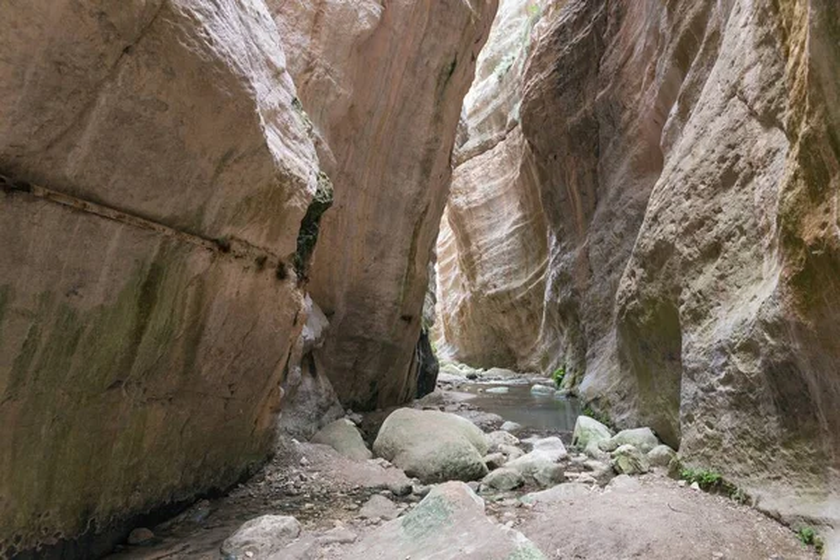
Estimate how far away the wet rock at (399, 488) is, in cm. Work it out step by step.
Opposite edges: (388, 488), (413, 487)
True size ≈ 23.1 cm
Size in the image = √((413 − 388)² + (488 − 487)²) = 25 px
Focal length ≈ 560 px
Depth = focal length × true size / size in the image = 560 × 23.1 / 25 = 517.4 cm
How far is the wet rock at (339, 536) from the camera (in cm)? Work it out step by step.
Opposite edges: (317, 536), (357, 536)
True size ≈ 28.3 cm
Size in the image = 357 − 317 = 40 px
Depth = focal length × true size / size in the image = 560 × 28.3 / 40 = 396.2 cm
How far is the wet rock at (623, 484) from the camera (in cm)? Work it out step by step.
Opposite edges: (608, 482), (640, 485)
True size ≈ 30.3 cm
Size in the image = √((640 − 608)² + (485 − 482)²) = 32 px
Depth = focal length × true size / size in the image = 560 × 30.3 / 32 = 530.2 cm
